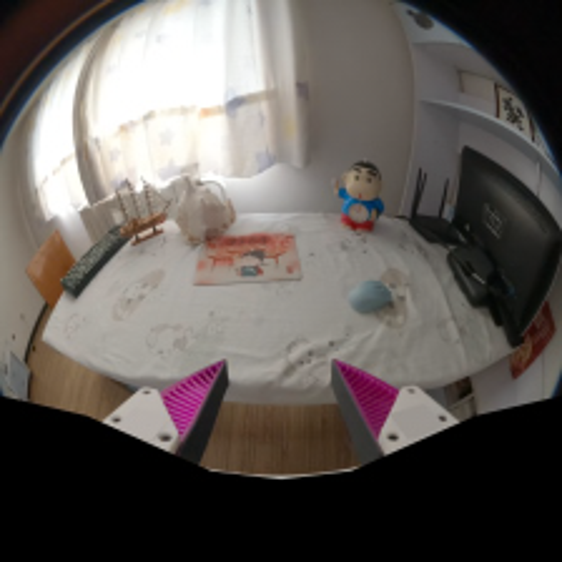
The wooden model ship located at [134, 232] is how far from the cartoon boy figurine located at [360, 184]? Approximately 28.1 inches.
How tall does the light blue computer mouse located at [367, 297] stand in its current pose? It stands 1.5 inches high.
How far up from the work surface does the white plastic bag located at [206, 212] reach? Its top is 6.1 inches up.
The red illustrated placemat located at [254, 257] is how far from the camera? 22.4 inches.
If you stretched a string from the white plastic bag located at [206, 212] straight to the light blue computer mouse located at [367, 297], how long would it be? Somewhere around 18.8 inches.
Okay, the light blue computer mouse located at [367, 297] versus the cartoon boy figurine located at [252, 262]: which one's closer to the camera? The nearer one is the light blue computer mouse.
